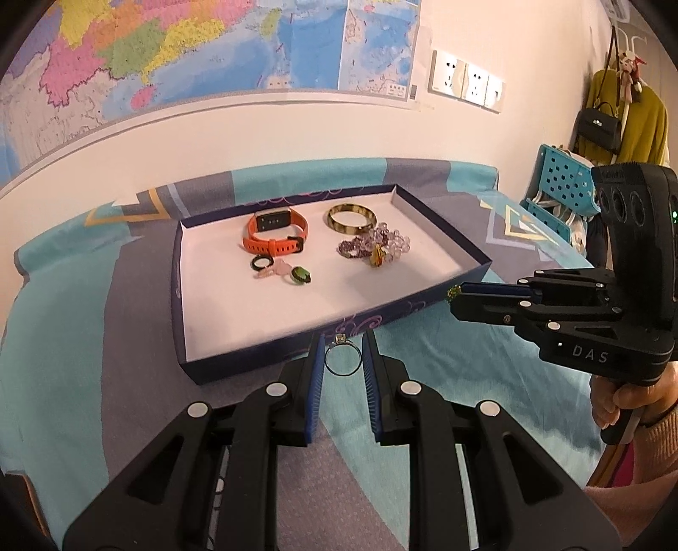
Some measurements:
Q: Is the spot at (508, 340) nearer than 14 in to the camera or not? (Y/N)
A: Y
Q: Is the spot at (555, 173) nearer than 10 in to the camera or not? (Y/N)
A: N
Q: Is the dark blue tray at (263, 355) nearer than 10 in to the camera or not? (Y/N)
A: Y
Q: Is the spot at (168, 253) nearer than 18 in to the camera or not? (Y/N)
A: Y
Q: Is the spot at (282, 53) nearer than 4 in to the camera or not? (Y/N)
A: N
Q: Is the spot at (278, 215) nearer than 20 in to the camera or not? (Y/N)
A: Y
